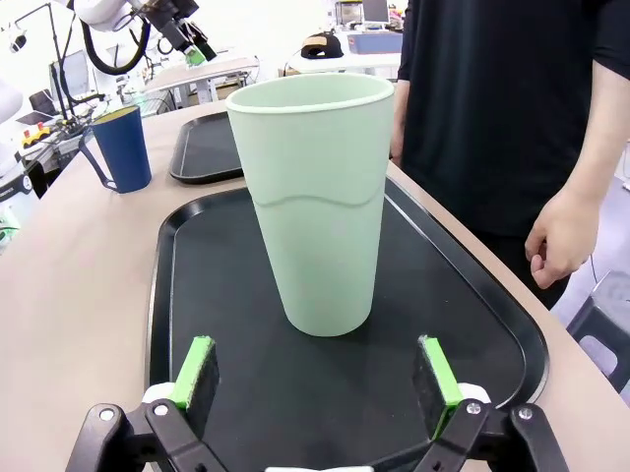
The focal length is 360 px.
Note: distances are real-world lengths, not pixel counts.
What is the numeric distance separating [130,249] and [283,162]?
0.285 m

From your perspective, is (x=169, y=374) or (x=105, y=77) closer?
(x=169, y=374)

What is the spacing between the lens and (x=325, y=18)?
4.499 meters

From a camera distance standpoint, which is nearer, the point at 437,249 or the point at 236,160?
the point at 437,249

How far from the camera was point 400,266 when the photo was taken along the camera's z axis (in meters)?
0.300

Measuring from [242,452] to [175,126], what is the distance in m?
0.751

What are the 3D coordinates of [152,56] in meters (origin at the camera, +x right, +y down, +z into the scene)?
(-1.675, -1.921, 3.015)

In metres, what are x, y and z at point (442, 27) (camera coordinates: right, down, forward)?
(0.174, -0.300, 0.406)

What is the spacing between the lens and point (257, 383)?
0.219 metres

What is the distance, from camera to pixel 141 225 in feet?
1.323

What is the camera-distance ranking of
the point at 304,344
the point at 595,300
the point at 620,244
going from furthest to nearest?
1. the point at 620,244
2. the point at 595,300
3. the point at 304,344

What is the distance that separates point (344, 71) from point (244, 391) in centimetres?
134.1

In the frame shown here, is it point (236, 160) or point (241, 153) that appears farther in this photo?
point (236, 160)

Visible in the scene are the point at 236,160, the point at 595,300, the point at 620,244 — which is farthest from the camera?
the point at 620,244

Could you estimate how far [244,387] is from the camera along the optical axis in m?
0.217

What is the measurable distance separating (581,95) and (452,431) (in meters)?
0.440

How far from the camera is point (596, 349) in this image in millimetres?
1022

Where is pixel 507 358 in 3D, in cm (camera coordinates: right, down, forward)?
(13.2, 7.8, 21.3)

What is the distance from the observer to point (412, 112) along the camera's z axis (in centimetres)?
51.9

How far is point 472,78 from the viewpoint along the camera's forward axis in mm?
384

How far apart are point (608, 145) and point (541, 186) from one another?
130 mm

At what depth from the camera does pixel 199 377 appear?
0.118m

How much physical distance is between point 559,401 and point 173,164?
55.2 cm
